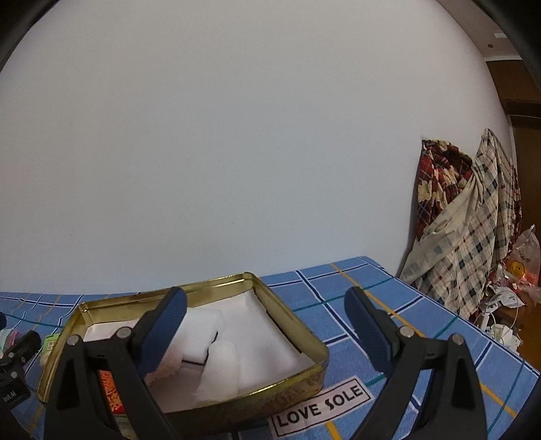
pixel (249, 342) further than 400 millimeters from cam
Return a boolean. False
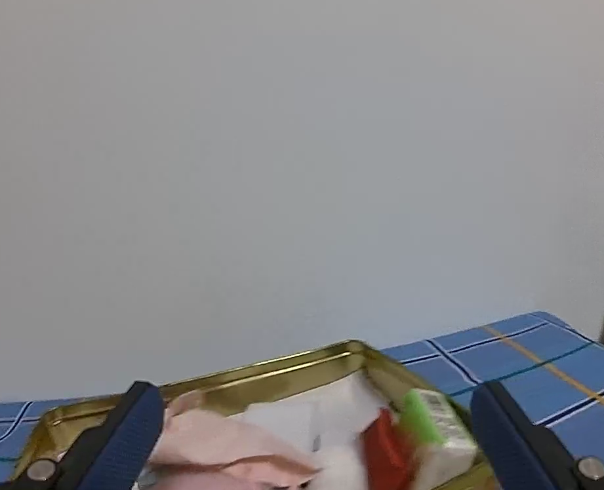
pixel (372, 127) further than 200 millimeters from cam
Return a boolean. True
